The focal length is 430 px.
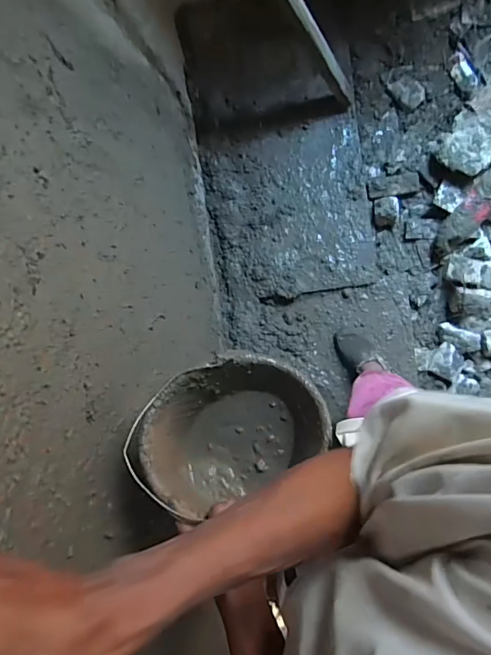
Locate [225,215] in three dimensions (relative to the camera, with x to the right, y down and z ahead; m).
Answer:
(-0.059, -0.376, 1.452)

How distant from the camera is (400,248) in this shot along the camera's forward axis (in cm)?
140.6

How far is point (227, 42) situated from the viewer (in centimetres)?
138.3

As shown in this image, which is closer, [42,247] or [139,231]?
[42,247]

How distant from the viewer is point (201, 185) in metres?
1.432

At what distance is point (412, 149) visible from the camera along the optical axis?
136.3cm

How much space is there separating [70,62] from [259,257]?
81.2 cm

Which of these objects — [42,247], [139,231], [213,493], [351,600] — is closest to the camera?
[351,600]

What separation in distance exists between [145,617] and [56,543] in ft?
1.167

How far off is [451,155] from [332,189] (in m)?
0.381

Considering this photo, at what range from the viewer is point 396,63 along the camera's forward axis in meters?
1.351

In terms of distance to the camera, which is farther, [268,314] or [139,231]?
[268,314]

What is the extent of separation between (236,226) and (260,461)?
925mm

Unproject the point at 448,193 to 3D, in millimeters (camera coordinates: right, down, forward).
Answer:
(648, -427, 1291)

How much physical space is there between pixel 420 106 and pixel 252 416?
4.015 ft

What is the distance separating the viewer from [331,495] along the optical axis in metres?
0.312

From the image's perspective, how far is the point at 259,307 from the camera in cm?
143.5

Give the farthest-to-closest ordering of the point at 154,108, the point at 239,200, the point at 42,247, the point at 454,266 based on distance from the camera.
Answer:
the point at 239,200
the point at 454,266
the point at 154,108
the point at 42,247

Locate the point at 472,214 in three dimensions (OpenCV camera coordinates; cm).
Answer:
(70.0, -35.0, 124.5)

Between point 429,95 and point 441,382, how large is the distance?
0.954 meters

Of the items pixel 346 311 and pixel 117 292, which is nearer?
pixel 117 292

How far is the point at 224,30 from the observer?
1.372 metres

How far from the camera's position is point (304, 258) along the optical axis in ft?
4.630
